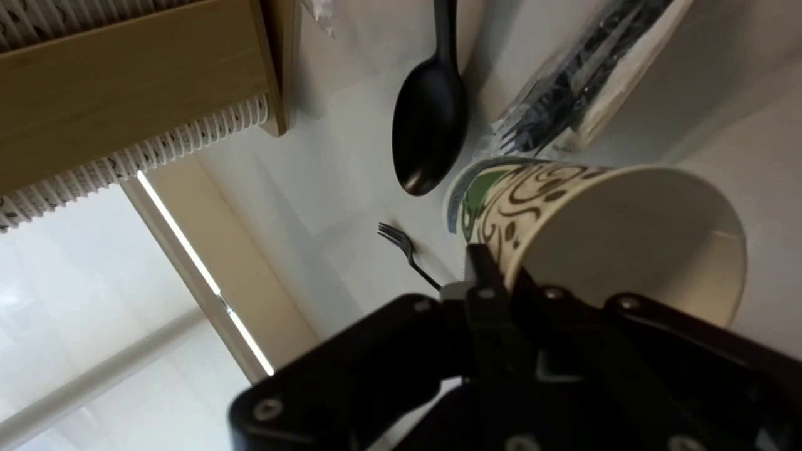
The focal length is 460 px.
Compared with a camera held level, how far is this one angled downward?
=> 29 degrees
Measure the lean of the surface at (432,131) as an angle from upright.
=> 76 degrees
